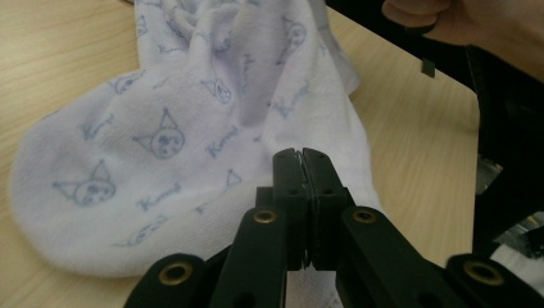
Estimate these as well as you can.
1. i need the depth for pixel x=230, y=167
[metres] Digits only.
0.18
2. Taking depth into account, what's the distance between pixel x=175, y=53 and pixel x=122, y=84? [metres] Digits only.
0.07
3. What's the depth of pixel x=175, y=53 in this frame? [metres] Digits only.
0.24
